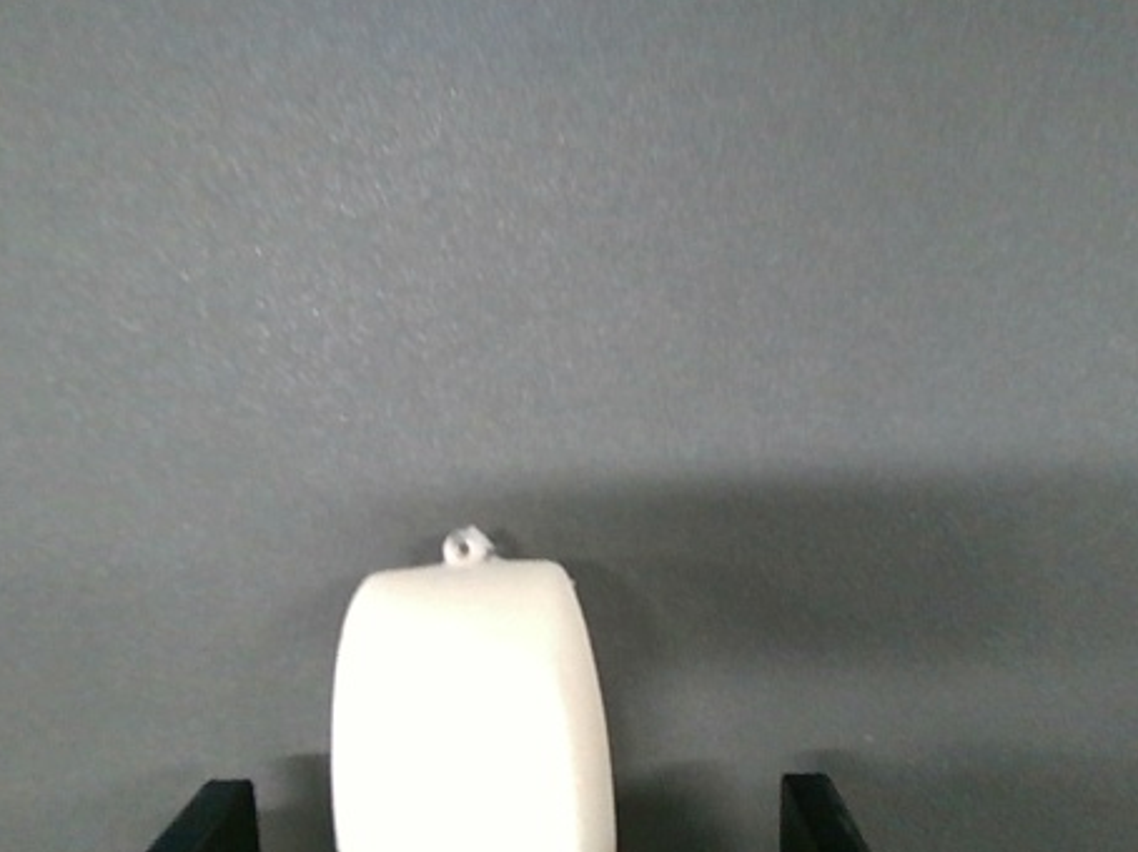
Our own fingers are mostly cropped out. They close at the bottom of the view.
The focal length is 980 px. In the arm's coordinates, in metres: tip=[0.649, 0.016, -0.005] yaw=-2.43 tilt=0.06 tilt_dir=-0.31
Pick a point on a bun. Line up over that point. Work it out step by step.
Bun: pixel (472, 768)
Spot straight below the gripper: (523, 846)
Gap right in the image: about -0.003 m
Gap up in the image: about 0.026 m
Image right, in the arm's axes = (cos(yaw), sin(yaw)) = (cos(-2.43), sin(-2.43)) = (-0.757, -0.653)
Image up, in the arm's axes = (-sin(yaw), cos(yaw)) = (0.653, -0.757)
Move = gap right * image right + gap up * image up = -0.003 * (-0.757, -0.653) + 0.026 * (0.653, -0.757) = (0.019, -0.018) m
Target = tip + move = (0.649, 0.016) + (0.019, -0.018) = (0.668, -0.002) m
Distance to move = sqrt(0.019^2 + (-0.018)^2) = 0.026 m
Already lined up (within 0.02 m)? 0.026 >= 0.02, so no
